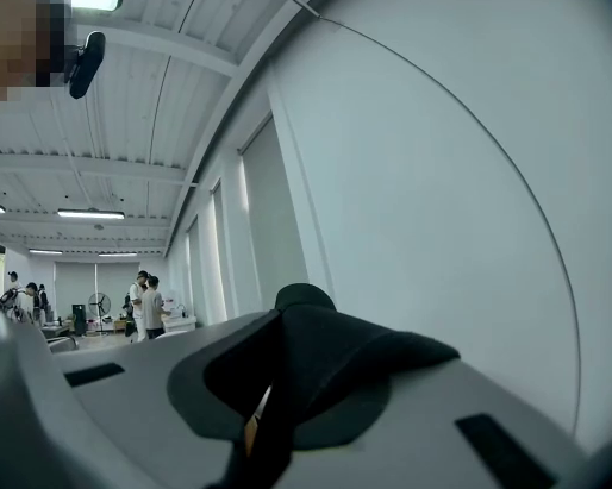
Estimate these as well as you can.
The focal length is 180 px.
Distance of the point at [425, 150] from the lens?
17.8 inches
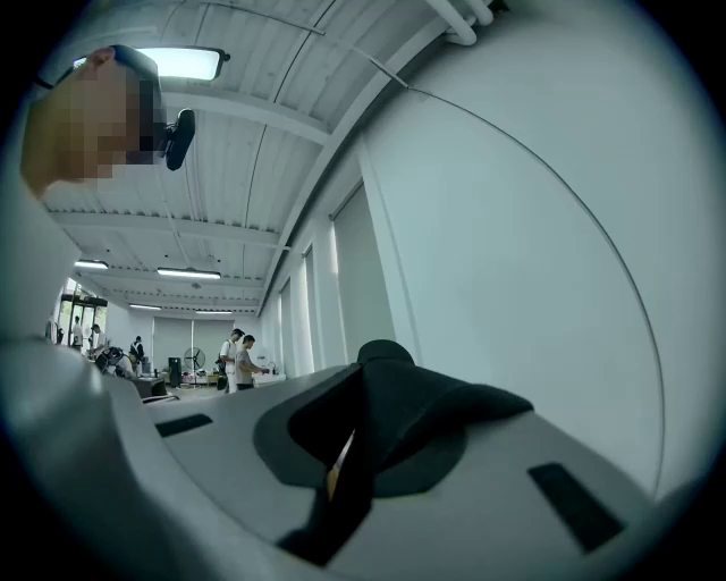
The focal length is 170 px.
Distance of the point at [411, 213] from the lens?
28.2 inches
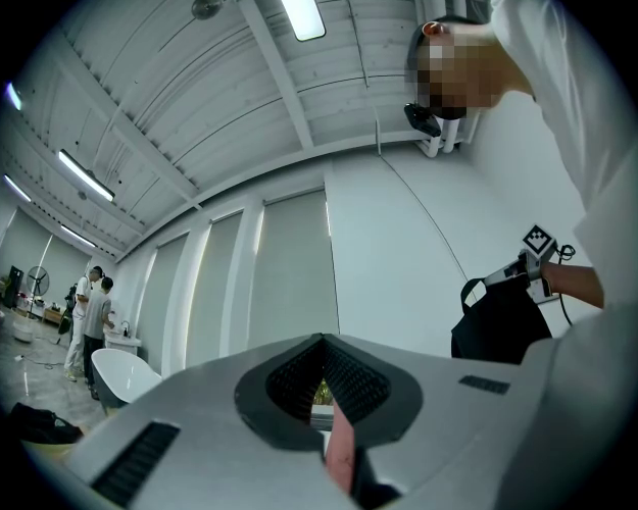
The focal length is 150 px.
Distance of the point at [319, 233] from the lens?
53.4 inches
